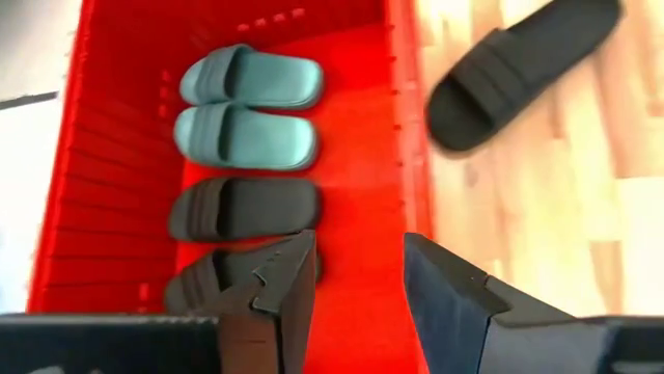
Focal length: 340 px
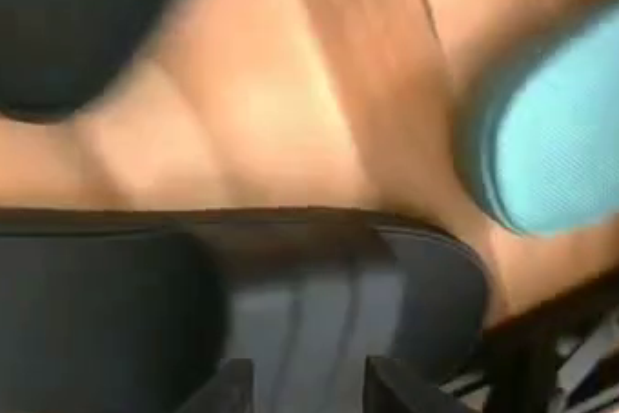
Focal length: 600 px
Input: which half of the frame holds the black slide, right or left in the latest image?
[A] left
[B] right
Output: A
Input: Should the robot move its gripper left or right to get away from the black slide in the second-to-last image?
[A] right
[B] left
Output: B
